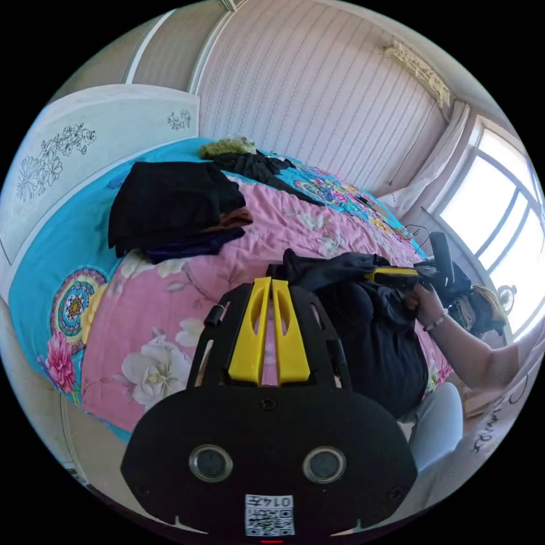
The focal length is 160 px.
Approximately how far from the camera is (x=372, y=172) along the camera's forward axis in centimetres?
172.5

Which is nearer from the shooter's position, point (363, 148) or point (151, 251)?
point (151, 251)

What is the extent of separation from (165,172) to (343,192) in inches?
55.94

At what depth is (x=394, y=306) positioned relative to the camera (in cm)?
44.2

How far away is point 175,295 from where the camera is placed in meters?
0.275

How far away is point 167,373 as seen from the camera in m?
0.194

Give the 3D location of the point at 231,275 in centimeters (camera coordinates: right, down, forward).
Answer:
(-9.6, -0.5, 35.8)

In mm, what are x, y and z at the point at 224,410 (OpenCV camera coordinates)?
(-17, 46, 43)

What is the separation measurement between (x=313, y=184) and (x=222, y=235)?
3.446ft

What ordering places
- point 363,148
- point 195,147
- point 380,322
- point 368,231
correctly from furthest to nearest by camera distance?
point 363,148 → point 195,147 → point 368,231 → point 380,322

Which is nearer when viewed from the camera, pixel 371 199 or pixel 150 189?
pixel 150 189

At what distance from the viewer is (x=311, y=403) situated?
0.148ft

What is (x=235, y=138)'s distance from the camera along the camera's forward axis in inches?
40.45

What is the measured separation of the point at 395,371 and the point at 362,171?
242.8 centimetres

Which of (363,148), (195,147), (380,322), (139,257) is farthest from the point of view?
(363,148)

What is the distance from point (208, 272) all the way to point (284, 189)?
713 millimetres

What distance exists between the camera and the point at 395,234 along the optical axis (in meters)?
1.165

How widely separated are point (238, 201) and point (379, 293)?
50.1 cm

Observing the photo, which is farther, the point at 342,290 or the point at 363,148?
the point at 363,148

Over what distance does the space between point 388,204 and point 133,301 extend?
2764 millimetres

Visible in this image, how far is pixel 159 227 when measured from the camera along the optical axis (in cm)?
28.1

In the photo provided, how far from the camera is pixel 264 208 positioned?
58.8 cm

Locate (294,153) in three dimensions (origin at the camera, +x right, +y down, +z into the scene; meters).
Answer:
(0.257, -1.555, 1.638)
